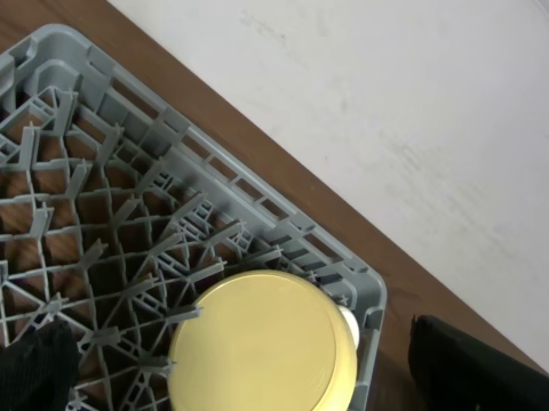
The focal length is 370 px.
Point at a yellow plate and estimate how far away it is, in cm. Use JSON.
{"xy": [262, 354], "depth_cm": 33.5}
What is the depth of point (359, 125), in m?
0.524
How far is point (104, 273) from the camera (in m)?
0.394
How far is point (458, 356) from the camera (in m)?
0.075
